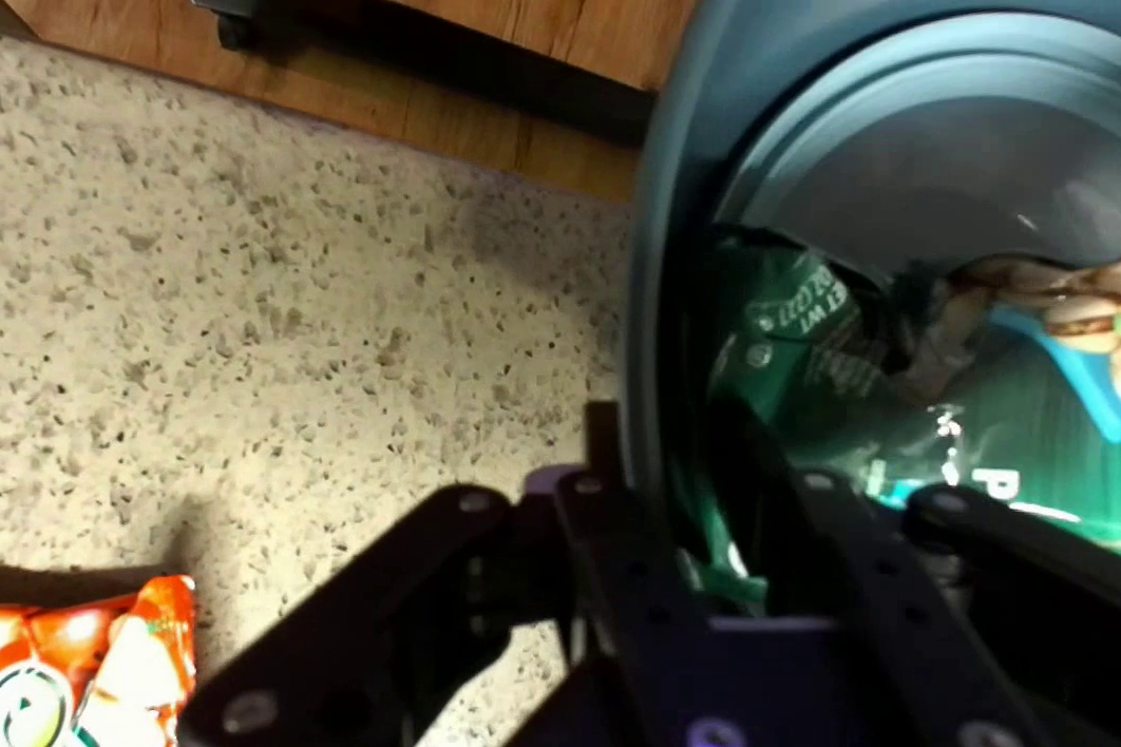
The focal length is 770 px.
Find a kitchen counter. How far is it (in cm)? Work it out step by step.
Position in the image: (273, 318)
Edges: (130, 563), (258, 106)
Size in the image = √((258 - 130)² + (563 - 106)²) = 475 px
Real size ≈ 14.2 cm
Distance = focal length × real size / size in the image = 770 × 14.2 / 475 = 23.0 cm
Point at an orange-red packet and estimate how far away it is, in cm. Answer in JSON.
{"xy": [31, 676], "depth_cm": 20.4}
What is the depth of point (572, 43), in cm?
114.1
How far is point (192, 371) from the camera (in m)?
0.231
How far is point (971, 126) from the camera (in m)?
0.193
